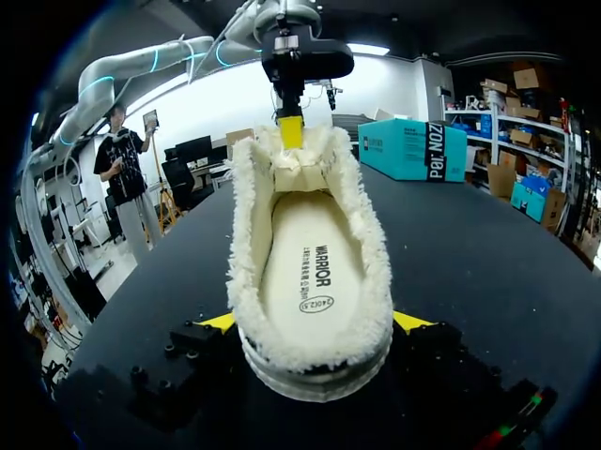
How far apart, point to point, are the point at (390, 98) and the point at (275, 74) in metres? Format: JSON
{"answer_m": 3.59}
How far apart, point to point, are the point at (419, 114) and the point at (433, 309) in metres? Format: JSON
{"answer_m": 4.06}
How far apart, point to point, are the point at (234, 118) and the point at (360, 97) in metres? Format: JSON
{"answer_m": 2.09}
